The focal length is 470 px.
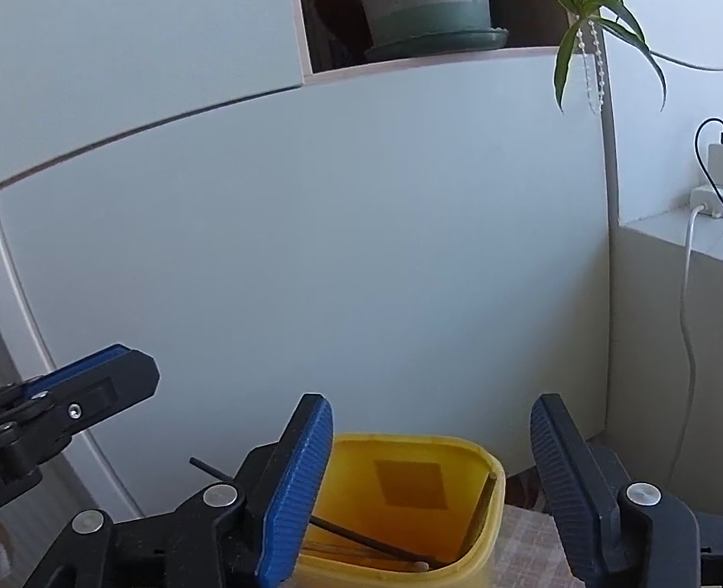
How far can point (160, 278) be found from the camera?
0.394 meters

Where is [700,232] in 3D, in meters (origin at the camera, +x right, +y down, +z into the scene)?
(0.362, -0.066, 0.409)

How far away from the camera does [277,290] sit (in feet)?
1.394

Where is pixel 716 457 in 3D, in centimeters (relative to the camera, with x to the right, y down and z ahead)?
(37.5, 18.4, 37.9)

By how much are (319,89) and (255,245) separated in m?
0.145

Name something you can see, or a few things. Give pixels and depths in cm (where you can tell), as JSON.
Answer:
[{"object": "white cabinet", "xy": [303, 249], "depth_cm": 41.8}, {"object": "chopsticks", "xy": [364, 542]}]

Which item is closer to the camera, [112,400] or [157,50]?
[112,400]

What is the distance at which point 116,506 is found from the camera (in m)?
0.451

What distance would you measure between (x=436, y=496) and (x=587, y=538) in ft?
0.904

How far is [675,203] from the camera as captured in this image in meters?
0.487

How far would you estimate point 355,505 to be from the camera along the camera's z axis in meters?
0.341

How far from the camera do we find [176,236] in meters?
0.386

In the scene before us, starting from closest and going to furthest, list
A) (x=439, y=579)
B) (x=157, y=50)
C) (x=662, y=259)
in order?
1. (x=439, y=579)
2. (x=157, y=50)
3. (x=662, y=259)

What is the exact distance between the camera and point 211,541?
0.221 feet

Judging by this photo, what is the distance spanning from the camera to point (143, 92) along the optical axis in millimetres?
338

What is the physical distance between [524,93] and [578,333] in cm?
29.4

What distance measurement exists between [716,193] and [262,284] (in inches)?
20.39

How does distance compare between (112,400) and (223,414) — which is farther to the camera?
(223,414)
